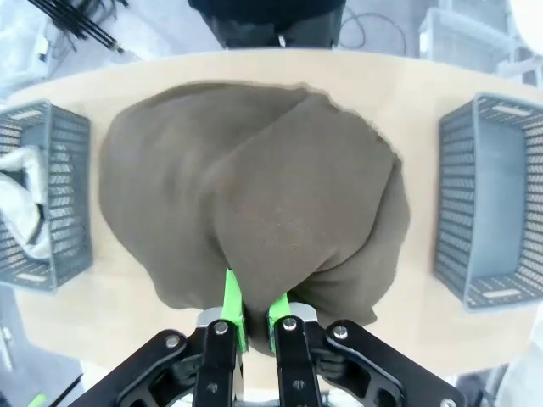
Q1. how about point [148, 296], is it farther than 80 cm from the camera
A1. no

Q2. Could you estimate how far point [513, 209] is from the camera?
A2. 44.8 cm

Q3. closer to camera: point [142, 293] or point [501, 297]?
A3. point [501, 297]

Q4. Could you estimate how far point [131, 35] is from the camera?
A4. 128.9 cm

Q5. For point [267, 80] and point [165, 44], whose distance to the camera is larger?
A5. point [165, 44]

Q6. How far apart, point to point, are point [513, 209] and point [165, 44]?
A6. 150.6 cm

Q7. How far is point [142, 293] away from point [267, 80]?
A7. 41.7 cm

